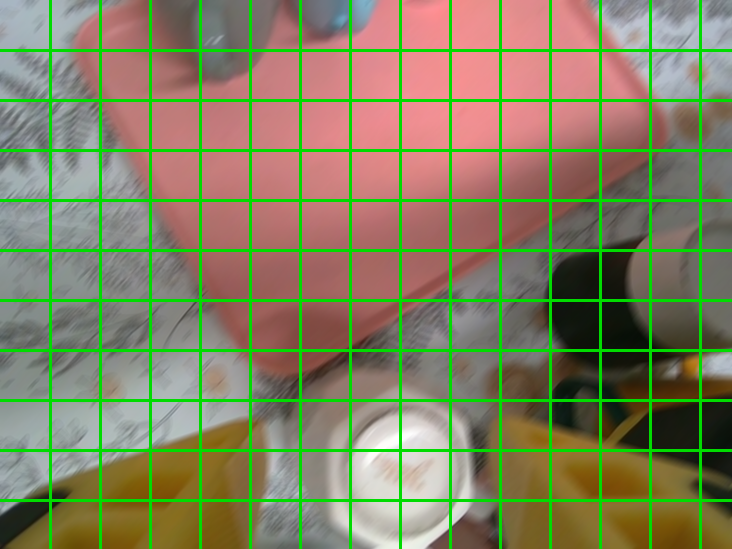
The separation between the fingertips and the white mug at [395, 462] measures 0.082 meters.
